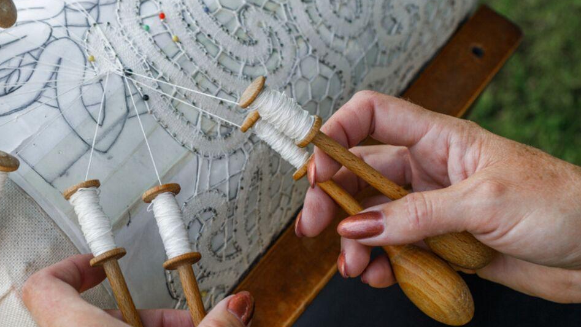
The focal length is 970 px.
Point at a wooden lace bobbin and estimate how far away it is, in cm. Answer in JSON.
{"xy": [440, 245], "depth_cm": 41.6}
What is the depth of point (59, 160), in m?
0.417
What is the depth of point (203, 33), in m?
0.462
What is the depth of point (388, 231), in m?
0.402
